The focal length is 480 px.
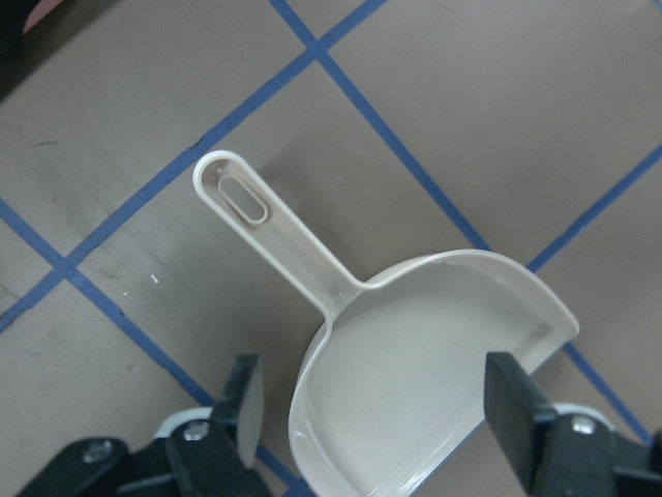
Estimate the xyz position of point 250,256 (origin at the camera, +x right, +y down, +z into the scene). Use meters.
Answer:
(-0.065, 0.006, 0.359)

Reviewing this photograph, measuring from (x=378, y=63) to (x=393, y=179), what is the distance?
8.6cm

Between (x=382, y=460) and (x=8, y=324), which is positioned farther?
(x=382, y=460)

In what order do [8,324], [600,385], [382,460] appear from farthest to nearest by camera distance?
[600,385]
[382,460]
[8,324]

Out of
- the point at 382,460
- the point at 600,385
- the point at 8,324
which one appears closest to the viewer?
the point at 8,324

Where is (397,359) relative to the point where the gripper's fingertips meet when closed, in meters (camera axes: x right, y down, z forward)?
(0.035, 0.049, 0.219)

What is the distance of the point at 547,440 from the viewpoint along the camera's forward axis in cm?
10.1

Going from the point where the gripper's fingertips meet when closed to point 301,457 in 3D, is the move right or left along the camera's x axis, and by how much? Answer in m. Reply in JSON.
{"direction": "left", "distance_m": 0.038}

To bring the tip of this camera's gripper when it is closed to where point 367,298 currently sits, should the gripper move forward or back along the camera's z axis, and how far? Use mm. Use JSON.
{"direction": "forward", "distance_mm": 214}

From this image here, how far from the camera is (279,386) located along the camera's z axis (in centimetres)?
37.2

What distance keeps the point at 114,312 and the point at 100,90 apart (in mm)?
156

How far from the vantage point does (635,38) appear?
0.386 metres

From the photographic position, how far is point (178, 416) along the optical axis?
36.3cm

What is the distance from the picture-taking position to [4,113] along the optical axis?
327 mm

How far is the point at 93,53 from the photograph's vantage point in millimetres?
331

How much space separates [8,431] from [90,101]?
0.243 metres

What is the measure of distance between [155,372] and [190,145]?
0.168 m

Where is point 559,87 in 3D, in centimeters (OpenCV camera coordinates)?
(17.4, -12.6, 38.1)

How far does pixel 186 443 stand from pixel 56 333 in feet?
0.989

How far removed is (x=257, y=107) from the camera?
1.149ft

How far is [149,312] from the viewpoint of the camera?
0.353 metres

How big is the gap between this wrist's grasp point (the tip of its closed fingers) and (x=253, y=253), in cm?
21.6

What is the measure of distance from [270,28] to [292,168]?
3.94 inches

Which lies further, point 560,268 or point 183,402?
point 560,268

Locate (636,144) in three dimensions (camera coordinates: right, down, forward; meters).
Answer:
(0.244, -0.084, 0.394)

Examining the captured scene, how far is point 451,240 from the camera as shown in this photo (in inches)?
14.96
